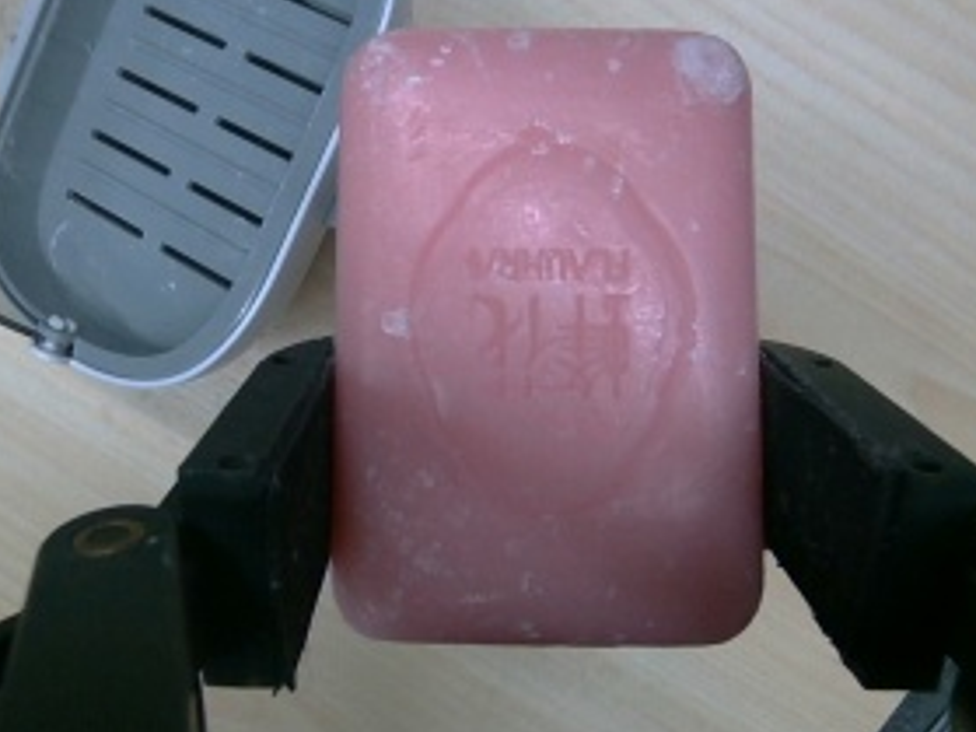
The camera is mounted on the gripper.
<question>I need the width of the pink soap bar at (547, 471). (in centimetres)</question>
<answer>4.9 centimetres</answer>
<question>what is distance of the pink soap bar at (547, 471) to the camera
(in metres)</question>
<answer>0.087 metres</answer>
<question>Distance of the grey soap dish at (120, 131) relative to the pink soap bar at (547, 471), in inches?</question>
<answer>5.9 inches</answer>
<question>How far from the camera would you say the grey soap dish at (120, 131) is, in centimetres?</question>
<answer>18.3 centimetres</answer>
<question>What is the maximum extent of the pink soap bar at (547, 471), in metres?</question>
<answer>0.070 metres</answer>
